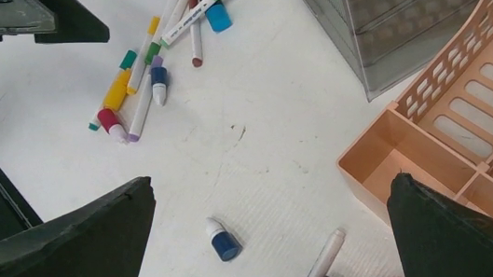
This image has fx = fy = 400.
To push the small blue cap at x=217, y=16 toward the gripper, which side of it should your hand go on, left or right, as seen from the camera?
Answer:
left
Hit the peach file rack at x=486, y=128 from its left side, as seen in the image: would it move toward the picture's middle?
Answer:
no
